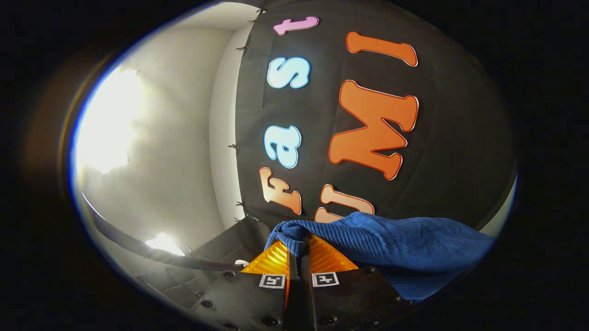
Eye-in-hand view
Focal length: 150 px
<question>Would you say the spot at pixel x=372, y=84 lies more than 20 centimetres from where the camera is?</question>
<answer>yes</answer>
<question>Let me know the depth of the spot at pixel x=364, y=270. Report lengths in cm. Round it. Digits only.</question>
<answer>6</answer>
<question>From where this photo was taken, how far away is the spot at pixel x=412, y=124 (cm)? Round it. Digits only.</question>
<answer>39</answer>
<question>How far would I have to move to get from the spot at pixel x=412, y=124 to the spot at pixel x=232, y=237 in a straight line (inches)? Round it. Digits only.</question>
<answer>52</answer>
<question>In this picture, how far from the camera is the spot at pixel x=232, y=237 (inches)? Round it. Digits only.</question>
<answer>38</answer>
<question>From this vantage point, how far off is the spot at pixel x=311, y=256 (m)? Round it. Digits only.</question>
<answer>0.10</answer>
